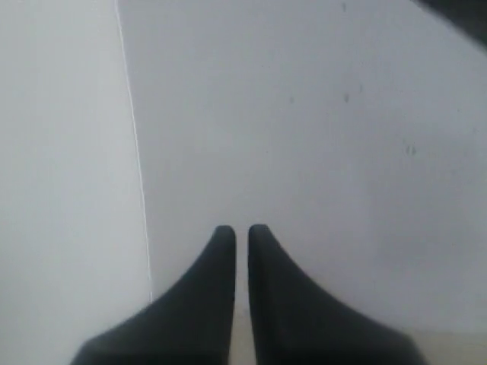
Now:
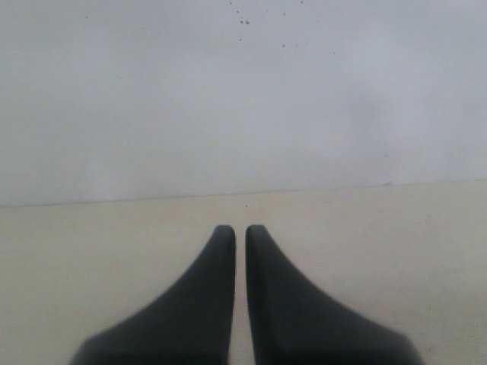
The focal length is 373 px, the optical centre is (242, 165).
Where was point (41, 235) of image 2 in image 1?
hidden
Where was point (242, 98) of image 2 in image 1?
[402, 225]
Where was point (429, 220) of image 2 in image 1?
out of view
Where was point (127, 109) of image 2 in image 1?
[289, 228]
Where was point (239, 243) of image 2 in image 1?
on the gripper
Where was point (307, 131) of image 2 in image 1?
[478, 264]
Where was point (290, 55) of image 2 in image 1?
[457, 186]
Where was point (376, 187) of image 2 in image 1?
out of view
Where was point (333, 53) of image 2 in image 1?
out of view
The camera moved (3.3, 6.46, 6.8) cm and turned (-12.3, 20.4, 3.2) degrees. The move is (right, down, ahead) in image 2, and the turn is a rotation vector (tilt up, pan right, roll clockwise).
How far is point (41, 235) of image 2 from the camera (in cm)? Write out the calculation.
Match in image 1: hidden, so can't triangulate
Depth by eye ≈ 61.8 cm
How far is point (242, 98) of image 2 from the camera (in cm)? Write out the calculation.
Match in image 1: (402, 225)
Lens distortion: small
With the camera's turn undone = (402, 225) rotated by (12.3, -20.4, -3.2) degrees = (260, 137)
Disparity in y = 137 - 98 = 39 px
Pixels from centre = 137 - 165 = -28 px
Depth = (focal length * move down - pixels from centre * move ahead) / disparity = (373 * 6.46 - (-28) * 6.8) / 39 = (2409.58 - (-190.4)) / 39 = 2599.98 / 39 = 66.7 cm
